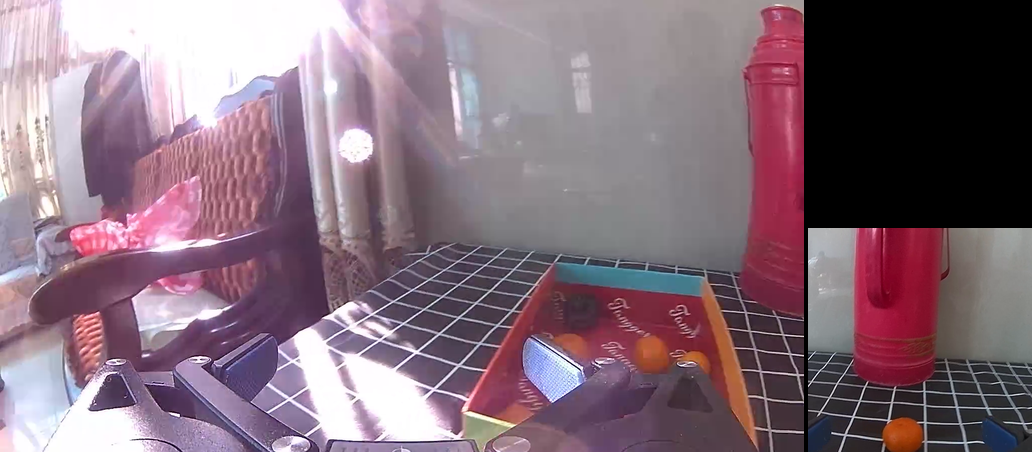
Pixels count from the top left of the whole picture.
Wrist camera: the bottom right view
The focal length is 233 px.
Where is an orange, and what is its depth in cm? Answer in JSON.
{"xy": [902, 435], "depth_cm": 21.9}
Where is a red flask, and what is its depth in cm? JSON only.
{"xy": [900, 282], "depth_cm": 31.1}
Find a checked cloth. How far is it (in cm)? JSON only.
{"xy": [1006, 394], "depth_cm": 35.9}
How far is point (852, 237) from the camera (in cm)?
42.0
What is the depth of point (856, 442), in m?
0.25
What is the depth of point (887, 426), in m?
0.23
